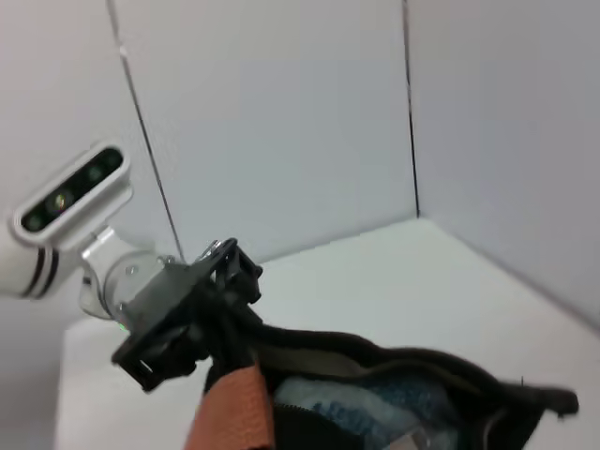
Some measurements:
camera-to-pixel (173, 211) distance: 0.833 m
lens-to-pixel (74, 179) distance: 0.360 m
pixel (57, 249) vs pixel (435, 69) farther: Pixel (435, 69)
